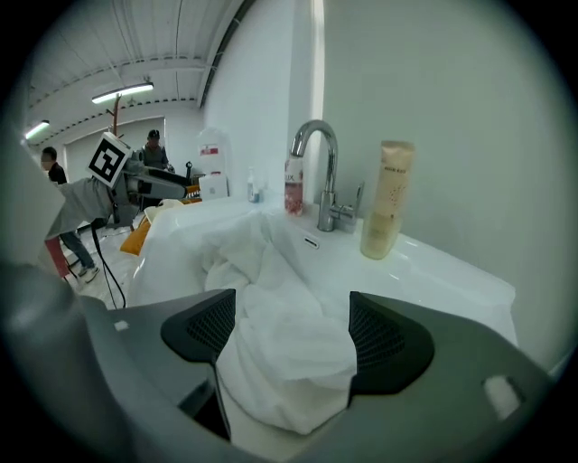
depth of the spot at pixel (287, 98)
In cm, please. Close to 41.2 cm.
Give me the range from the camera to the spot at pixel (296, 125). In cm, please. I'd say 47.3 cm.
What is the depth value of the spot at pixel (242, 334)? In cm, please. Maybe 22.0 cm.
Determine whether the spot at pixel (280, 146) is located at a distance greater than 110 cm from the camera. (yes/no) No.
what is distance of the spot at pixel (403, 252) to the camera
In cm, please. Depth: 24.8 cm.
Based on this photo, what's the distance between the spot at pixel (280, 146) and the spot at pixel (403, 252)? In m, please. That's roughly 0.554 m.
